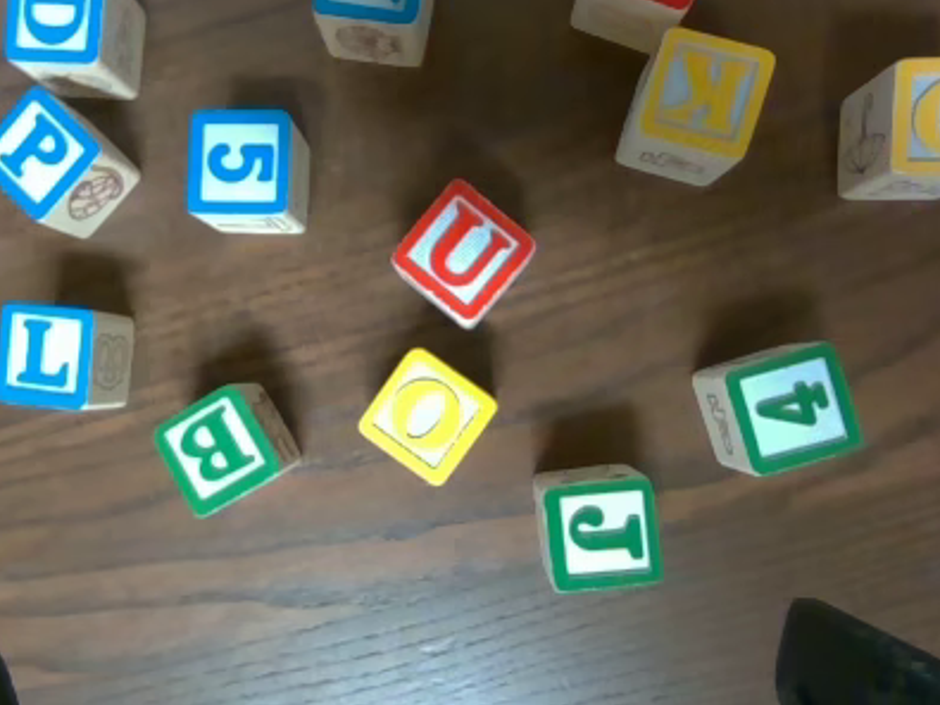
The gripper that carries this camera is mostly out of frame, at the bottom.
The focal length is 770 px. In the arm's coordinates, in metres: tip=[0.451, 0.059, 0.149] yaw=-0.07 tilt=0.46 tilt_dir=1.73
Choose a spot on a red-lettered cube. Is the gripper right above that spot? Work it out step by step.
Red-lettered cube: at (465, 251)
Where the gripper would land: (428, 527)
Gap right in the picture ≈ 0.011 m
Gap up in the picture ≈ 0.082 m
Picture right, in the arm's axes = (cos(yaw), sin(yaw)) = (cos(-0.07), sin(-0.07)) = (0.998, -0.070)
Picture up, in the arm's axes = (-sin(yaw), cos(yaw)) = (0.070, 0.998)
Move = gap right × picture right + gap up × picture up = 0.011 × (0.998, -0.070) + 0.082 × (0.070, 0.998) = (0.017, 0.081) m
New position = tip + move = (0.451, 0.059) + (0.017, 0.081) = (0.468, 0.140) m
Distance to move = √(0.017² + 0.081²) = 0.083 m
Lined up (within 0.02 m)? 0.083 ≥ 0.02, so no
